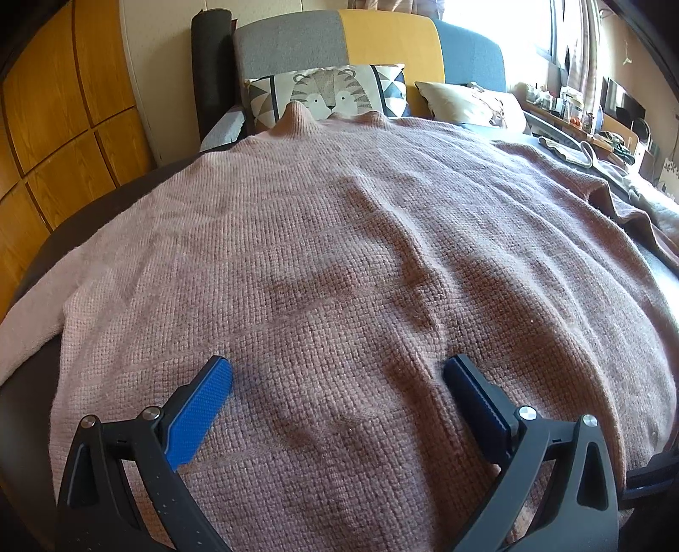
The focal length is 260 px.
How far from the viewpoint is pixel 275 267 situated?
0.153 meters

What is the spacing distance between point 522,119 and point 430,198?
1.031m

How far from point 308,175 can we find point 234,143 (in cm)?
22.1

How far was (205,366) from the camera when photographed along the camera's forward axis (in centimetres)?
9.9

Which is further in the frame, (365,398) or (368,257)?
(368,257)

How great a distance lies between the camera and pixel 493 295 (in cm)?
12.4

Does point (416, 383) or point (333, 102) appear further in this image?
point (333, 102)

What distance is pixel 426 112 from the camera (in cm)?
74.8

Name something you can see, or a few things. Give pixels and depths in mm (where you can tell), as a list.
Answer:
- tiger-print pillow (326, 91): 615 mm
- cream pillow (470, 102): 641 mm
- cluttered desk (581, 131)
- pink knit sweater (339, 237): 164 mm

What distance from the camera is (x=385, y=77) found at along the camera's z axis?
0.615 meters

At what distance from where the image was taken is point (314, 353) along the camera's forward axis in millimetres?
115

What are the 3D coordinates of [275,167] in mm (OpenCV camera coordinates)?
(-60, -117, 240)

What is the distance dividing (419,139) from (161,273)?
0.987 ft

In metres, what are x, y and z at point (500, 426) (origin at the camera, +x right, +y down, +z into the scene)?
(0.055, 0.047, 0.064)

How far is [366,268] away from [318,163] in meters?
0.146

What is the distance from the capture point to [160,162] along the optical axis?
95.1 cm

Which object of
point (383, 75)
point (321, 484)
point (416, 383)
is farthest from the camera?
point (383, 75)

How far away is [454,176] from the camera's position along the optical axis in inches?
8.32
